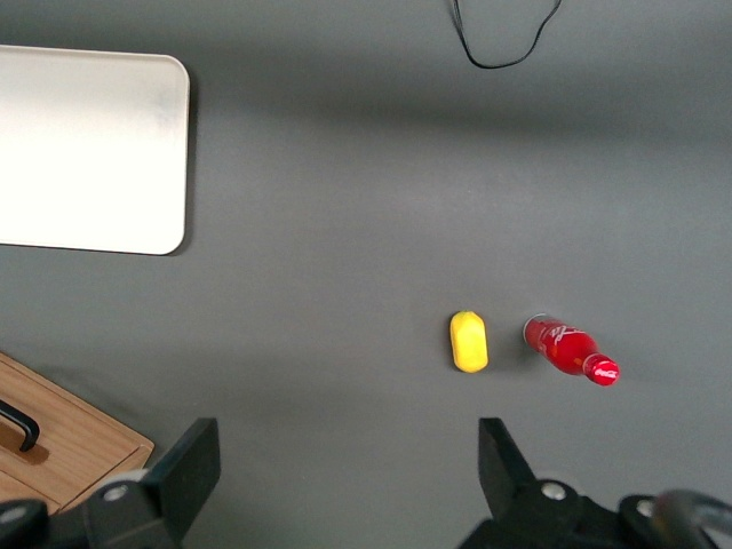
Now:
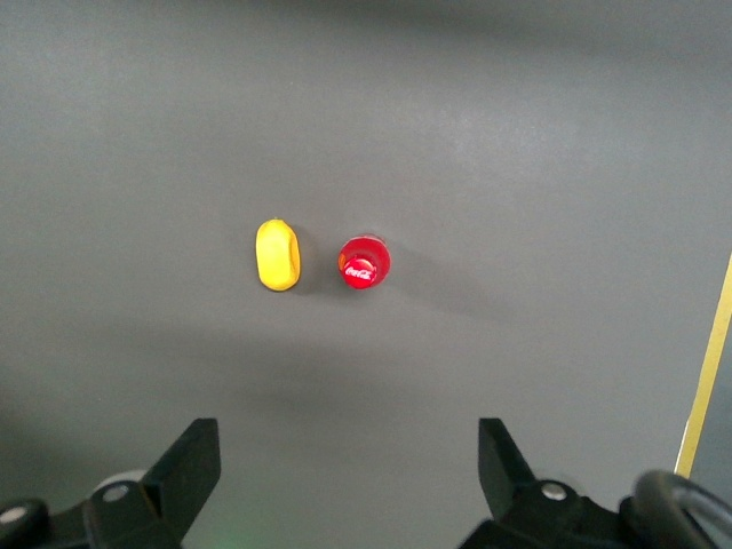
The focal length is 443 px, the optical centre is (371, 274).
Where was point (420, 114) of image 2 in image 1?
[582, 209]
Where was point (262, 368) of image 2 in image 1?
[452, 441]
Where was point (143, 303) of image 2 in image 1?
[343, 391]
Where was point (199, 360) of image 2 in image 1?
[395, 438]
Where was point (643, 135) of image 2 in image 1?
out of view
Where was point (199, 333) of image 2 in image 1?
[394, 413]
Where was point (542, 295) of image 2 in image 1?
[700, 357]
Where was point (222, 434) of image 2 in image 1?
[417, 502]
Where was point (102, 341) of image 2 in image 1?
[306, 427]
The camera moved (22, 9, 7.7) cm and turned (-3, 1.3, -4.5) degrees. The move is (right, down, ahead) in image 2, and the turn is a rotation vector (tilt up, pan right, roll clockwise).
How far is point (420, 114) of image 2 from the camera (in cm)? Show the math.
Match in image 1: (582, 209)
Lens distortion: small
Without the rotation = (582, 209) rotated by (3, -1.3, 4.5) degrees = (577, 202)
Parallax in x = 577 - 420 = 157 px
Pixels from centre = 577 - 371 = 206 px
Depth = (focal length · move right - pixels from centre · move ahead) / parallax = (443 · 22 - 206 · 7.7) / 157 = (9746 - 1586.2) / 157 = 8159.8 / 157 = 52.0 cm
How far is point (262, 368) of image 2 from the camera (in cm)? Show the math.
Match in image 1: (452, 441)
Lens distortion: small
Without the rotation = (452, 441) rotated by (3, -1.3, 4.5) degrees = (428, 420)
Parallax in x = 428 - 262 = 166 px
Pixels from centre = 428 - 371 = 57 px
Depth = (focal length · move right - pixels from centre · move ahead) / parallax = (443 · 22 - 57 · 7.7) / 166 = (9746 - 438.9) / 166 = 9307.1 / 166 = 56.1 cm
